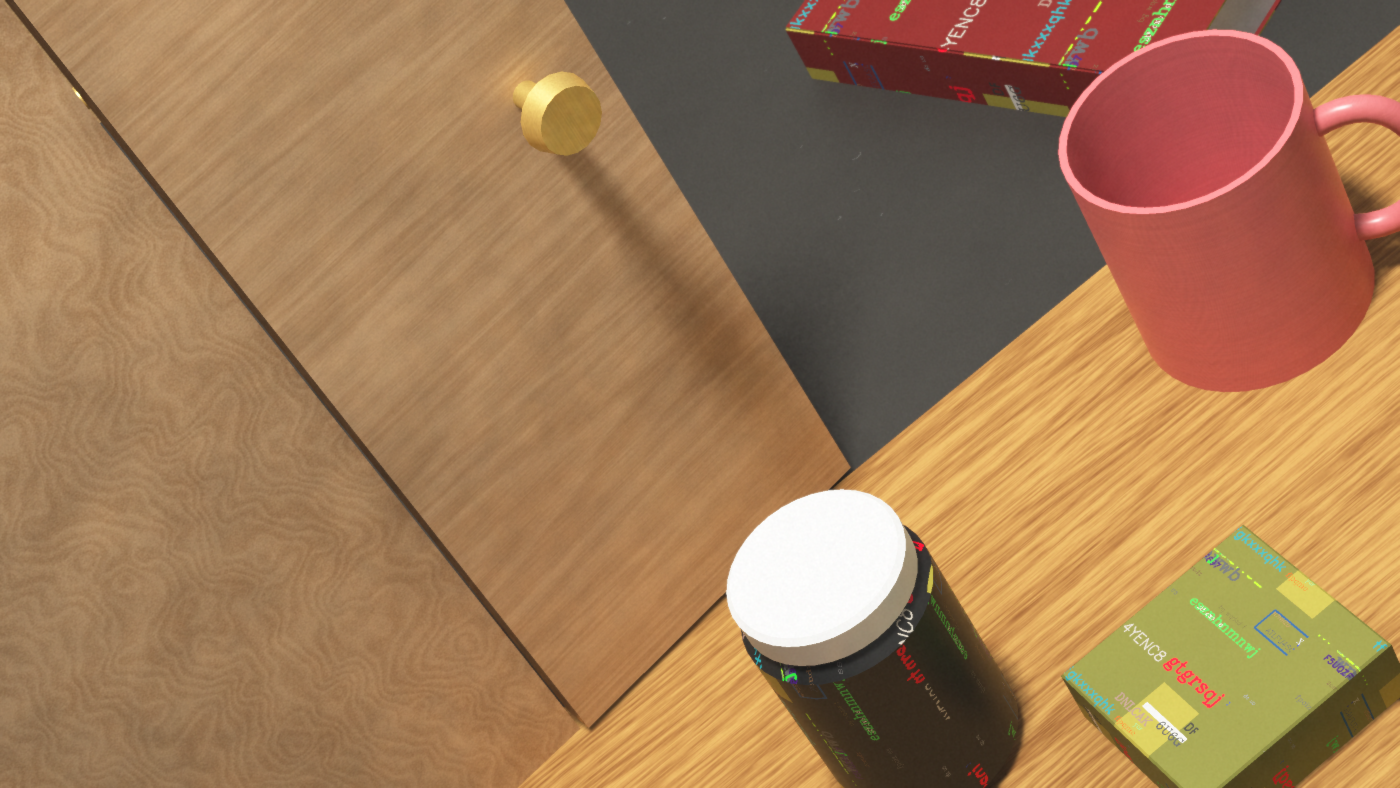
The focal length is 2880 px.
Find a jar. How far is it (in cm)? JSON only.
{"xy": [870, 647], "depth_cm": 94.0}
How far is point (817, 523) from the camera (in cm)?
96.3
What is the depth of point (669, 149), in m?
1.309
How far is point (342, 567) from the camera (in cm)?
100.3
